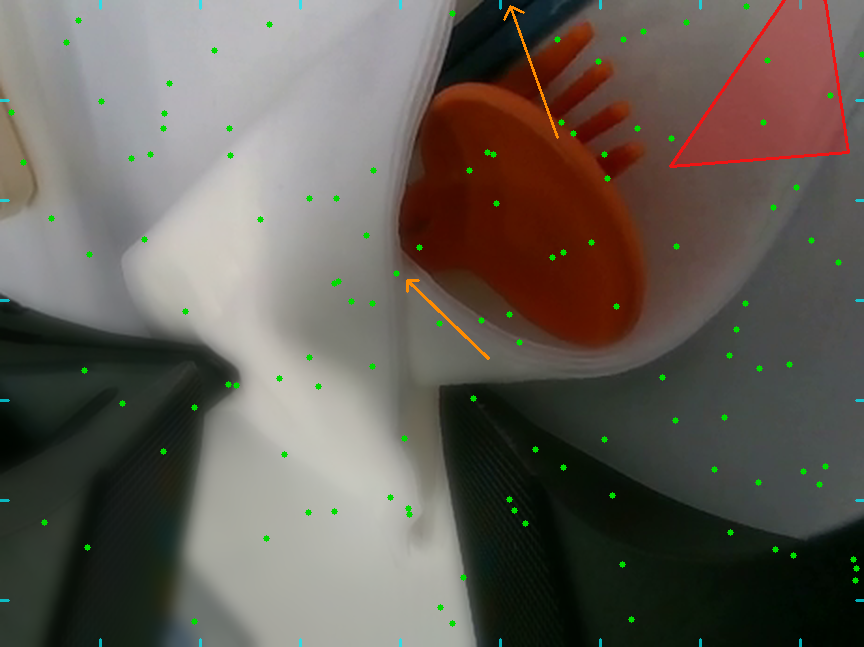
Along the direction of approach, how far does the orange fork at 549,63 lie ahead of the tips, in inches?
Roughly 0.4 inches.
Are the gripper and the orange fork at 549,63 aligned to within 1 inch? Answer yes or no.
No.
